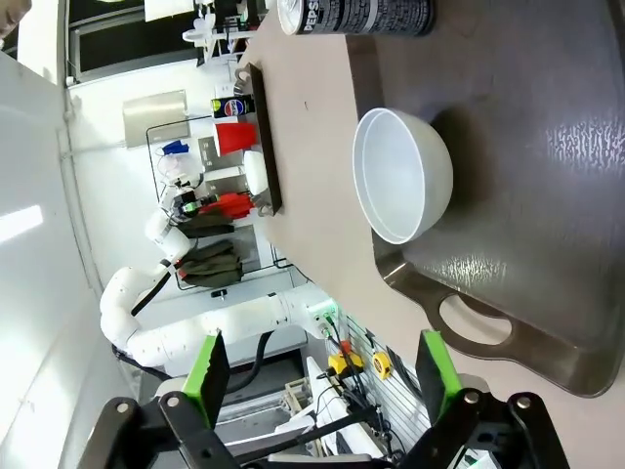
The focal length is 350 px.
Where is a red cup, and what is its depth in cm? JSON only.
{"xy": [237, 136], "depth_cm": 91.9}
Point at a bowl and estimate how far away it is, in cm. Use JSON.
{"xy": [400, 156], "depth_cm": 31.8}
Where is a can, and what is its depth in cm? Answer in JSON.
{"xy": [303, 17], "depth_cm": 20.3}
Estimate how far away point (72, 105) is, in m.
2.895
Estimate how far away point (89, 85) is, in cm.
291.3
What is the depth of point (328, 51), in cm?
43.2
